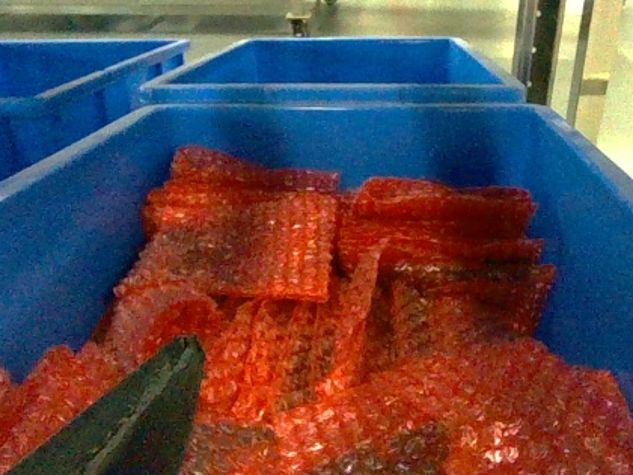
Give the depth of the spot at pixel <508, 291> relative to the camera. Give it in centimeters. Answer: 41.3 centimeters
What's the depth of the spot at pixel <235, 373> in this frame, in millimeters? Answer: 318 millimeters
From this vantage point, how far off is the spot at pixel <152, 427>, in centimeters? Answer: 8.5 centimeters
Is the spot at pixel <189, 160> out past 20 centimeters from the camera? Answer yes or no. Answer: yes
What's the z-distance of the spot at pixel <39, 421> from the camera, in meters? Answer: 0.256 meters
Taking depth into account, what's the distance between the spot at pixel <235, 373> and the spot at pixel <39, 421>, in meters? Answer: 0.092 meters
